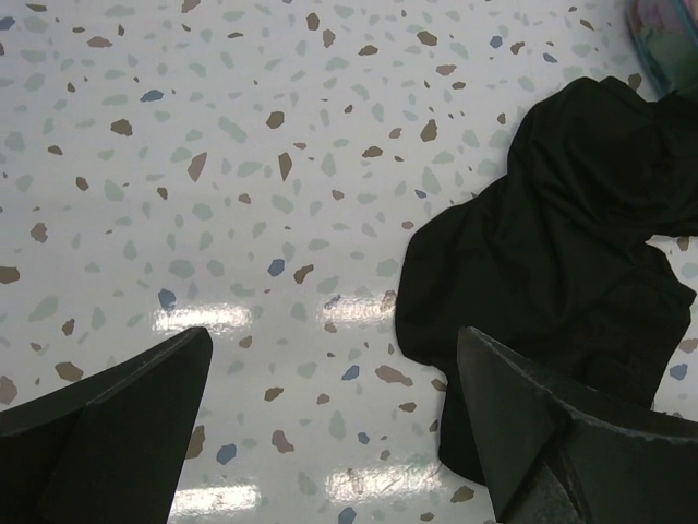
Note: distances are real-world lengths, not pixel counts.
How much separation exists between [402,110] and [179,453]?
350 mm

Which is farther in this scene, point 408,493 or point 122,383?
point 408,493

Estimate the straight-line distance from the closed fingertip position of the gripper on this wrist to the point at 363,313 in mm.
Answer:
199

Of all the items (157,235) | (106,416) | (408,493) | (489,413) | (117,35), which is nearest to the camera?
(106,416)

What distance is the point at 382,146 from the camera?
1.256ft

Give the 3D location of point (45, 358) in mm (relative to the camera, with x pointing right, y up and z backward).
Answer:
(-232, -69, -313)

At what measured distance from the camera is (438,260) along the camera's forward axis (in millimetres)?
352

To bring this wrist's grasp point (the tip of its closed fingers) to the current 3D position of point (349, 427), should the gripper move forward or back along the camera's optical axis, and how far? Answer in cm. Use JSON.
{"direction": "forward", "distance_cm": 17.6}

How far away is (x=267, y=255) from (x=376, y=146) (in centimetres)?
13.8

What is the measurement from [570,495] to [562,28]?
49.4cm

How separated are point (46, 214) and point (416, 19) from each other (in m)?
0.379

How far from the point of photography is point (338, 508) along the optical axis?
12.20 inches

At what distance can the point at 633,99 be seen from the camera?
1.250ft

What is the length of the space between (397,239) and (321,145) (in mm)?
108

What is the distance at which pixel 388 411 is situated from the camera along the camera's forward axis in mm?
330

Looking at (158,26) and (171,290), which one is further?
(158,26)

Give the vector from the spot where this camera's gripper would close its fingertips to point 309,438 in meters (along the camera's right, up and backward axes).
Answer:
(-0.027, -0.106, -0.171)

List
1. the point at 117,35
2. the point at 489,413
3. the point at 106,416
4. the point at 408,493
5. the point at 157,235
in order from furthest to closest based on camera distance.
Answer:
the point at 117,35 > the point at 157,235 > the point at 408,493 > the point at 489,413 > the point at 106,416

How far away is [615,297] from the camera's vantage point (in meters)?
0.352

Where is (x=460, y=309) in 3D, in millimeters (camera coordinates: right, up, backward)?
(83, -35, -336)

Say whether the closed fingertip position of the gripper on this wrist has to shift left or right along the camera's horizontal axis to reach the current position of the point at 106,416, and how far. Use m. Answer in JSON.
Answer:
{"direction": "left", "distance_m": 0.042}

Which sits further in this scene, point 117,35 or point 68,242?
point 117,35

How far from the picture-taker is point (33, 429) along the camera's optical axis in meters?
0.067

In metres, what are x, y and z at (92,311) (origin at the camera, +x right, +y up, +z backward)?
(-0.203, -0.035, -0.325)

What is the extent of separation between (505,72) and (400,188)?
0.551ft

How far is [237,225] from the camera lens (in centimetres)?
35.2

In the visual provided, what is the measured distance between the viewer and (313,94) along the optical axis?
0.388 meters
